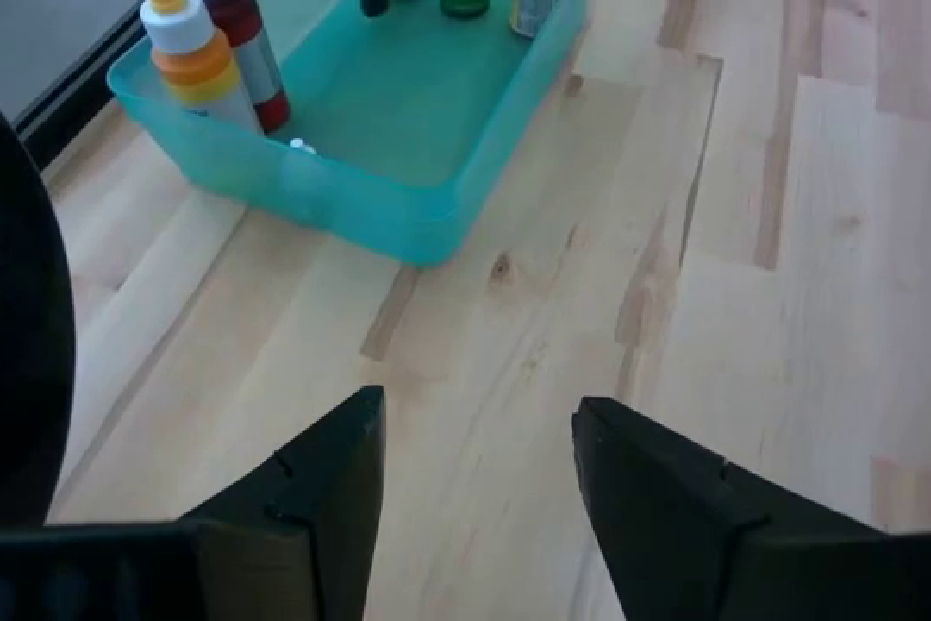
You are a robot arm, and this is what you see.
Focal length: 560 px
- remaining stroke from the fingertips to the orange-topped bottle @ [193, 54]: 0.18 meters
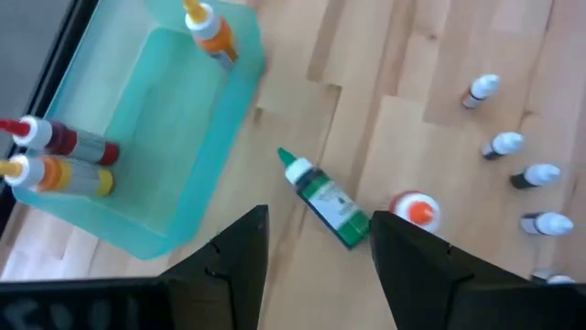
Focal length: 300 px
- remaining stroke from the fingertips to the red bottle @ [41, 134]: 0.17 meters
